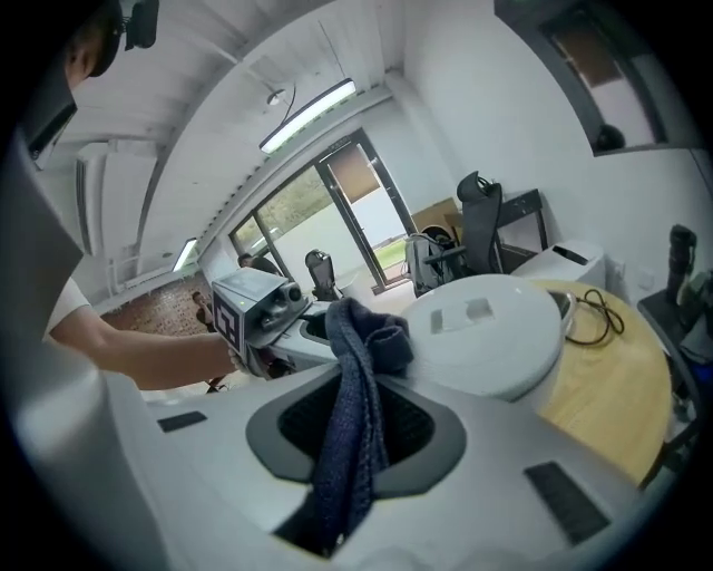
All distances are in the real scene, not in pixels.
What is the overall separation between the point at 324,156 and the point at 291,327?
120.08 inches

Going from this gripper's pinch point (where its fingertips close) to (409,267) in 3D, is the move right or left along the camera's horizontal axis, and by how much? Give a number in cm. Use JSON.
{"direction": "right", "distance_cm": 35.4}

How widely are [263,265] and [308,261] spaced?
2.172ft

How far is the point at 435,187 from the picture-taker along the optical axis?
1.99m

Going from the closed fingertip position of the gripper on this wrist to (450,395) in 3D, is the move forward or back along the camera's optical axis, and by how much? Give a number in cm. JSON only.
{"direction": "back", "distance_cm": 4.1}

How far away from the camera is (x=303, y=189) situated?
2634mm

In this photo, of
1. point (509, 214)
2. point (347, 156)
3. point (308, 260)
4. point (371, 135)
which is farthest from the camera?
point (347, 156)

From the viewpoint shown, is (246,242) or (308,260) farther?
(246,242)

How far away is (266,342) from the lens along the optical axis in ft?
0.46

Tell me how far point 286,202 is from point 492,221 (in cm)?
310.5

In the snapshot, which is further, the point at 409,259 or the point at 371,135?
the point at 371,135

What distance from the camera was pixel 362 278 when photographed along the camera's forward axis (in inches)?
107.37

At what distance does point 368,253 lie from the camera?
279.5 cm

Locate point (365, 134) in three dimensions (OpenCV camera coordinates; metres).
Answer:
(0.110, -2.257, 2.075)

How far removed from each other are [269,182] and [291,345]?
125.06 inches

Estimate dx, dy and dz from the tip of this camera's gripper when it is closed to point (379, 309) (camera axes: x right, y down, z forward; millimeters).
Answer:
(311, 361, 2330)

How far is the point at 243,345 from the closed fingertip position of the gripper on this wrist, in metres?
0.11

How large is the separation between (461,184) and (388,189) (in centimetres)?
162.1

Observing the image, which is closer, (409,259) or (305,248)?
(409,259)

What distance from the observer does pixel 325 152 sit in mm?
2296

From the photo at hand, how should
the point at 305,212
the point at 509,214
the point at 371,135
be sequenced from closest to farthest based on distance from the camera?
the point at 509,214 → the point at 371,135 → the point at 305,212

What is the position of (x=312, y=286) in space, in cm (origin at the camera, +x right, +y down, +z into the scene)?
(-93.0, 9.2, 328.3)

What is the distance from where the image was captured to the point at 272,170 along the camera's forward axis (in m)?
2.20

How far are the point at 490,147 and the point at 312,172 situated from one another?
8.386 ft

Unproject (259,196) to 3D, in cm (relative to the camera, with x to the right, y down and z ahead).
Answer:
(-182.3, -154.8, 260.0)

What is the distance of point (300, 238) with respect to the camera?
297.4 centimetres

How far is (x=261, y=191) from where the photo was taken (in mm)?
2478
